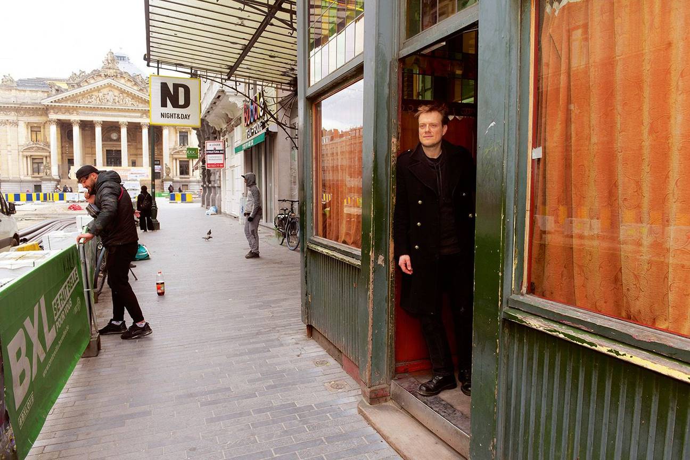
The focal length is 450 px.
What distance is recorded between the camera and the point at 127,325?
6.04 metres

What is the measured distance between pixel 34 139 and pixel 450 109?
9382 cm

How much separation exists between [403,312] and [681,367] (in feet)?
7.48

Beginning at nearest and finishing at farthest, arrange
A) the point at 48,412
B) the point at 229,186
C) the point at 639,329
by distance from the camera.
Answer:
1. the point at 639,329
2. the point at 48,412
3. the point at 229,186

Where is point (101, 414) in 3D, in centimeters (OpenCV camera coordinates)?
(-195, 148, 364)

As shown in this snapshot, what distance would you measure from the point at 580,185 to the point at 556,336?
683mm

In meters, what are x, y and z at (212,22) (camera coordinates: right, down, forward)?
(-2.44, -3.82, 8.32)

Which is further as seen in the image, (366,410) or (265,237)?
(265,237)

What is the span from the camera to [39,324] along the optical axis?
3.32m

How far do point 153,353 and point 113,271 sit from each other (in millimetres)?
1058

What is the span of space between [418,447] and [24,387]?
2.58m

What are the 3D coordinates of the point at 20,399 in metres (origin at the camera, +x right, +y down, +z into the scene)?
(-1.99, 1.04, 2.77)

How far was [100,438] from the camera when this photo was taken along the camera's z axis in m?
3.28

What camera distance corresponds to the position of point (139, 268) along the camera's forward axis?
10016 millimetres

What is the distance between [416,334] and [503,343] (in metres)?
1.49

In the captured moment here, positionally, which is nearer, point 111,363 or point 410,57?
point 410,57

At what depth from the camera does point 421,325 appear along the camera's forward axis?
11.3 ft

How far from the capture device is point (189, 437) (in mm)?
3281

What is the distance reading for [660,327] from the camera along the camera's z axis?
1712 mm

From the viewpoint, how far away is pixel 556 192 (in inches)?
84.0

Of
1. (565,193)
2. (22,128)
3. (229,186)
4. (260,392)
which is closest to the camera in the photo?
(565,193)

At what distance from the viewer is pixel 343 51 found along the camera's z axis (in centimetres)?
427

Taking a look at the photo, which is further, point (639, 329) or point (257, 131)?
point (257, 131)
